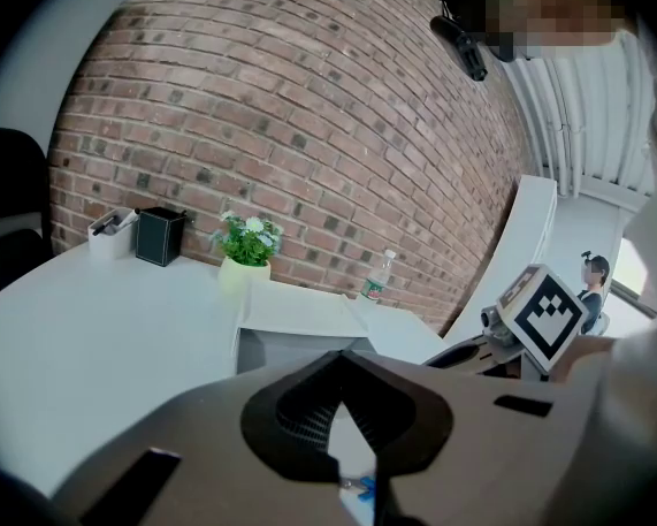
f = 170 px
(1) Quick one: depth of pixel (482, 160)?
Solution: Depth: 64.7 centimeters.
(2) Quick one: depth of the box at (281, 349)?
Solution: Depth: 28.0 centimeters.
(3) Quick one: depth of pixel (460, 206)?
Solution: Depth: 70.4 centimeters.
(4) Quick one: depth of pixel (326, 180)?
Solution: Depth: 47.8 centimeters.
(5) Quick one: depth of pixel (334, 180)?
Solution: Depth: 48.4 centimeters.
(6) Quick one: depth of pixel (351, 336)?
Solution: Depth: 30.4 centimeters.
